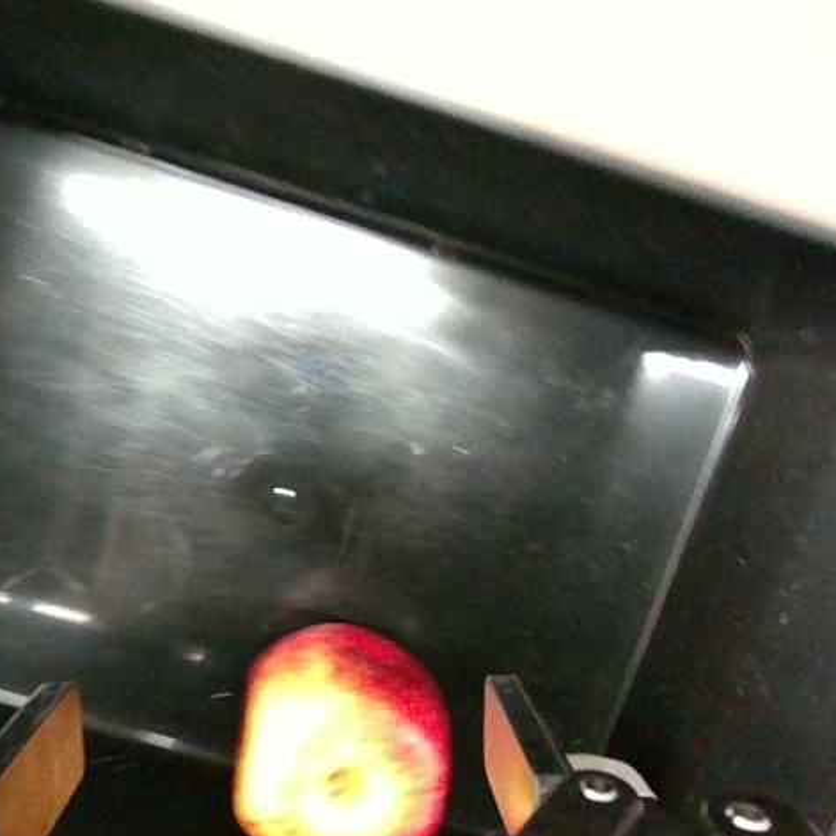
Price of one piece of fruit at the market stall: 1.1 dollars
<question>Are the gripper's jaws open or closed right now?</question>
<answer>open</answer>
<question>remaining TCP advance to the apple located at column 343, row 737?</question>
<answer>40 millimeters</answer>
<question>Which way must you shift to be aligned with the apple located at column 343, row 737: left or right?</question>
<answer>Right</answer>
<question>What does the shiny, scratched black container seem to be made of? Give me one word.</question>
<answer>plastic</answer>
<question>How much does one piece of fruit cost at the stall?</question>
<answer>1.1 dollars</answer>
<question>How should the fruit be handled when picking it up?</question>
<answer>gently, to avoid bruising it</answer>
